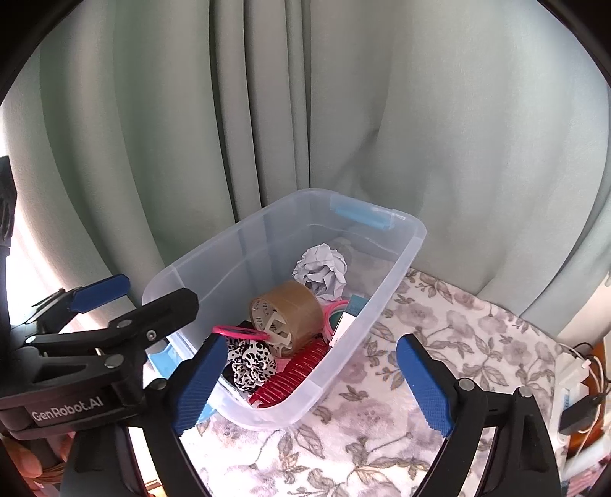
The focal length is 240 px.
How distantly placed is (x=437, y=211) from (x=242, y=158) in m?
0.315

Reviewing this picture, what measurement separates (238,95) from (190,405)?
348 mm

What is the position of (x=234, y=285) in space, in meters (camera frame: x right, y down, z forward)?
(-0.098, 0.023, 0.302)

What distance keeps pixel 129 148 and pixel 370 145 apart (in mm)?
356

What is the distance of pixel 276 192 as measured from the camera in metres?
0.386

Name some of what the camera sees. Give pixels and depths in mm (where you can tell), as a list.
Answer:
- leopard scrunchie [252,361]: 226 mm
- crumpled paper ball [320,273]: 314 mm
- pink oval mirror [241,332]
- brown tape roll [293,305]: 260 mm
- clear plastic bin [382,302]
- floral cloth [438,336]: 315 mm

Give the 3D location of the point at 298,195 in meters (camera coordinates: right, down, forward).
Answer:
(-0.015, -0.108, 0.343)

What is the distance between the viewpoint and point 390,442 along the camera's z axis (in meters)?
0.208

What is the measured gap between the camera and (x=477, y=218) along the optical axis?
283mm

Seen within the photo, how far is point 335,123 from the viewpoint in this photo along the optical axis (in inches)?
13.06

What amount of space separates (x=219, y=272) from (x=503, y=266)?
0.420 meters

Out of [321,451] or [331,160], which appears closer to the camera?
[321,451]

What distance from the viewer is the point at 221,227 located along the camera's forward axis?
0.351 metres

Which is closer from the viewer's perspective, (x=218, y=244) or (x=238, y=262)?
(x=218, y=244)

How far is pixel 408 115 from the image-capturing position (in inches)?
10.19

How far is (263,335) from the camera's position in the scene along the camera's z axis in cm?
25.4

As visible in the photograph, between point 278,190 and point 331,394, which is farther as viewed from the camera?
point 278,190

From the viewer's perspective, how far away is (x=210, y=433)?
0.223 m
